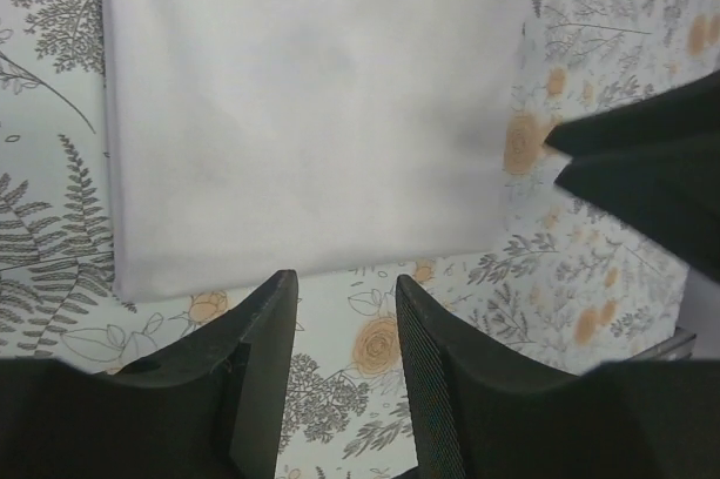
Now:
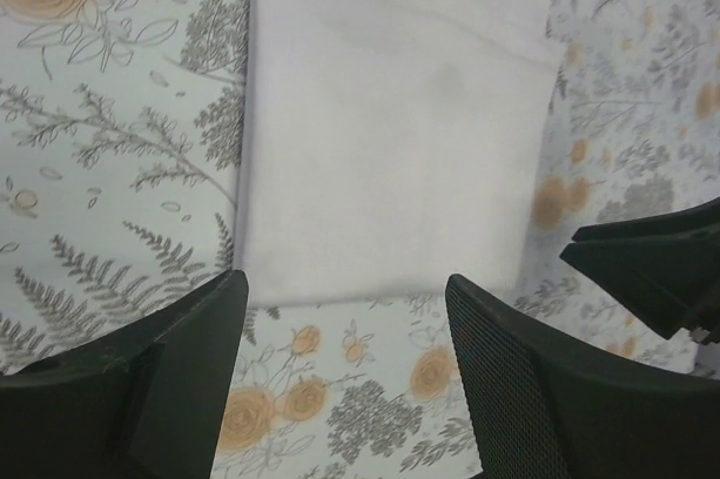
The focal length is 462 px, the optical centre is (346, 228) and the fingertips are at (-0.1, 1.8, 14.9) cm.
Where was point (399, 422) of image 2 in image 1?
[340, 402]
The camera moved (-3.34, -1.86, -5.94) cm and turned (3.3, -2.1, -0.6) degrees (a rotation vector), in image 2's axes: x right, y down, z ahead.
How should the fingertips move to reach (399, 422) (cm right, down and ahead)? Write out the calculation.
In image 1: (340, 402)
Lens distortion: small
Without the rotation = (340, 402) rotated by (-3.3, 2.1, 0.6) degrees = (355, 433)
Disparity in x = 355 − 399 = -44 px
Pixels from centre = 355 − 346 = 9 px
Depth = (focal length × move right − pixels from centre × move ahead) / disparity = (462 × (-3.34) − 9 × (-5.94)) / (-44) = (-1543.08 − (-53.46)) / (-44) = -1489.62 / (-44) = 33.9 cm
Right of the camera = (x − centre x) × depth / focal length = (399 − 346) × 33.9 / 462 = 3.9 cm
Down from the camera = (y − centre y) × depth / focal length = (422 − 228) × 33.9 / 462 = 14.2 cm
From the fingertips = (right, down, depth) − fingertips = (3.9, 14.2, 33.9) − (-0.1, 1.8, 14.9) = (4.0, 12.4, 19.0) cm
Is that point where the fingertips would close? no
